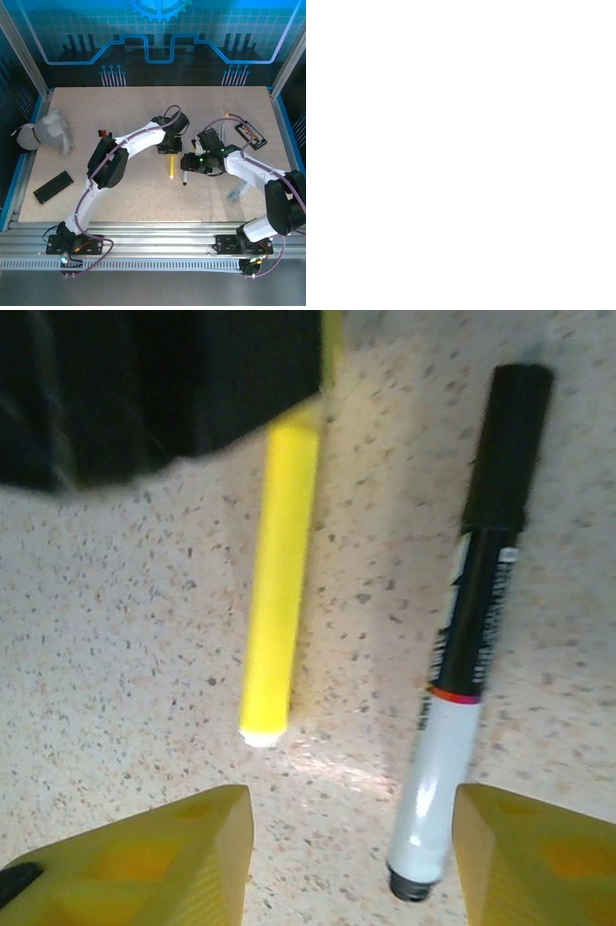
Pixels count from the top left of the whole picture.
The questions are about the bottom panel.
### to point at the yellow pen at pixel (281, 579) how must the gripper move in left right and up down
Give it in cm.
Left: 2.0 cm, up: 1.7 cm

### How far back from the lens is the marker at pixel (452, 720)? Give it in cm.
13.0 cm

### How far ahead along the tool axis is the yellow pen at pixel (281, 579) from the TCP? Give it in cm.
7.2 cm

